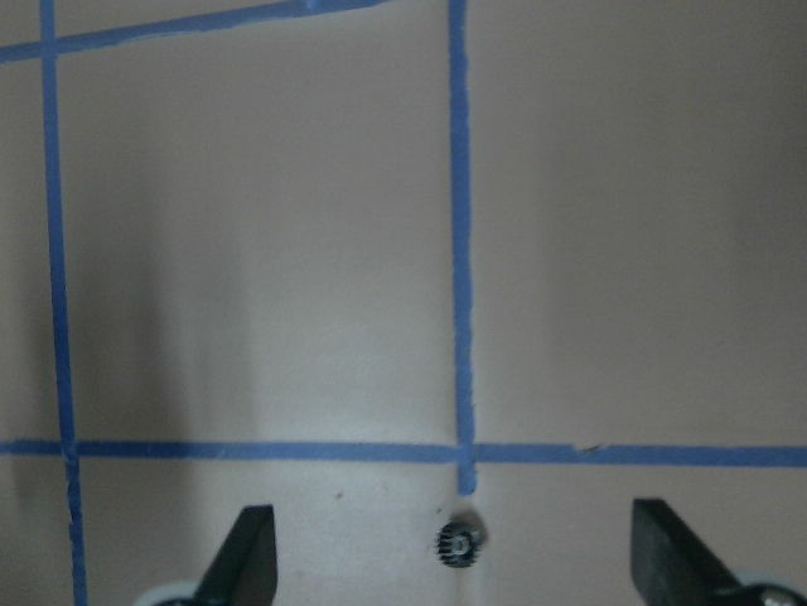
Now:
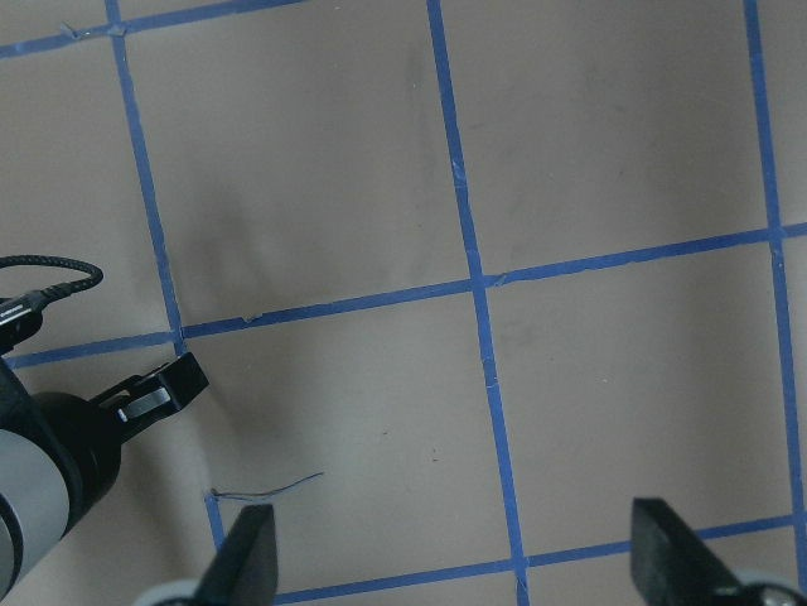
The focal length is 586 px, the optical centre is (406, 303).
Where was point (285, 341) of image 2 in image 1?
[640, 495]
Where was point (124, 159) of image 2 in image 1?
[431, 178]
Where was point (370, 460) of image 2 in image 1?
out of view
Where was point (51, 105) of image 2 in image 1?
[338, 90]
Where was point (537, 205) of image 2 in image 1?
out of view
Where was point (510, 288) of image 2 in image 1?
out of view
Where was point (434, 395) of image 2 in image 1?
out of view
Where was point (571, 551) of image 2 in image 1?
out of view
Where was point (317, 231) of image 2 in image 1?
[727, 325]
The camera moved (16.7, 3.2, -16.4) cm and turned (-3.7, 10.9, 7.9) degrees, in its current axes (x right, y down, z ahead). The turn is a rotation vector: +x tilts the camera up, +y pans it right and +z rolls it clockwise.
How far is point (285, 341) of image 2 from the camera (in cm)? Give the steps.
In image 1: (640, 495)
Lens distortion: small
With the camera's turn undone = (640, 495) rotated by (3.7, -10.9, -7.9) degrees = (535, 420)
Disparity in x = 535 - 285 = 250 px
Pixels from centre = 535 - 406 = 129 px
Depth = (focal length · move right - pixels from centre · move ahead) / disparity = (586 · 16.7 - 129 · (-16.4)) / 250 = (9786.2 - (-2115.6)) / 250 = 11901.8 / 250 = 47.6 cm
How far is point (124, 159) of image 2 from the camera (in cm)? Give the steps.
In image 1: (431, 178)
Lens distortion: small
With the camera's turn undone = (431, 178) rotated by (3.7, -10.9, -7.9) degrees = (298, 141)
Disparity in x = 298 - 124 = 174 px
Pixels from centre = 298 - 406 = -108 px
Depth = (focal length · move right - pixels from centre · move ahead) / disparity = (586 · 16.7 - (-108) · (-16.4)) / 174 = (9786.2 - 1771.2) / 174 = 8015 / 174 = 46.1 cm
